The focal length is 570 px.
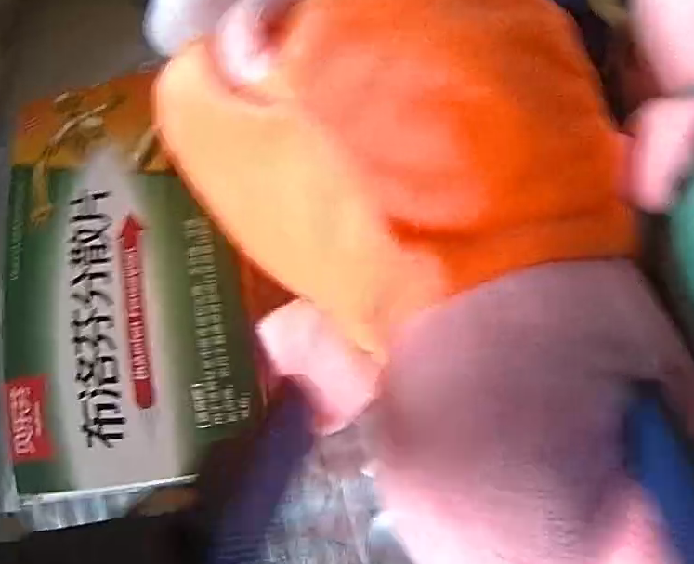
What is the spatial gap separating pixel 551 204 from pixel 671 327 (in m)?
0.045

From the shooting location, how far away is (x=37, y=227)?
0.576 feet

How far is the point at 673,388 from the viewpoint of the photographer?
0.360ft

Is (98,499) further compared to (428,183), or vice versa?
(98,499)

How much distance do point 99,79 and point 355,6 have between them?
138 millimetres

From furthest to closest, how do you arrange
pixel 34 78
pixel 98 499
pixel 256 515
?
pixel 34 78 → pixel 98 499 → pixel 256 515

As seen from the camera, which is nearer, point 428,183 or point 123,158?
point 428,183

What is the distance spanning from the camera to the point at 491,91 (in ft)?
0.405

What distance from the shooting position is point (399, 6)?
13.0 cm

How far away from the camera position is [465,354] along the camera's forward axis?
0.359 ft

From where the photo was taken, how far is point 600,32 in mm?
177

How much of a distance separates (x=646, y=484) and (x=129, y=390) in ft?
0.447

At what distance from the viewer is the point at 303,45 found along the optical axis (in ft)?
0.429

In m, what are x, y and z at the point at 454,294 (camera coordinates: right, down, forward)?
(0.022, 0.003, 0.116)

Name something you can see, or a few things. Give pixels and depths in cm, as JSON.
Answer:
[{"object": "orange dress", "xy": [425, 167], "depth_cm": 11.9}, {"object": "green medicine box", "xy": [121, 288], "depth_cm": 16.8}]

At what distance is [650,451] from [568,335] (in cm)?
2.9

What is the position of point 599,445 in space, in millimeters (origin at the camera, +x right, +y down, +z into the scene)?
(47, 32, 98)

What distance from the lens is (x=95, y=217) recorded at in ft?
0.579
